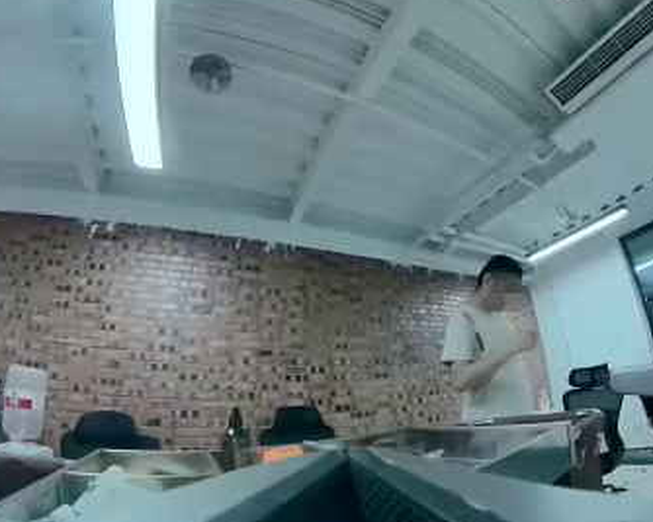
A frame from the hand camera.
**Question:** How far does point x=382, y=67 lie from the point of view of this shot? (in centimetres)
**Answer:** 178.4 cm.

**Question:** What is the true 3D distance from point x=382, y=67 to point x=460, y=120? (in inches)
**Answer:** 36.7 in.

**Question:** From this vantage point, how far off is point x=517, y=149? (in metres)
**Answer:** 2.402 m.

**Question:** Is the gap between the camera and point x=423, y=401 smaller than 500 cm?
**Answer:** Yes.

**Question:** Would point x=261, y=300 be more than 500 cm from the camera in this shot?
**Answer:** No.

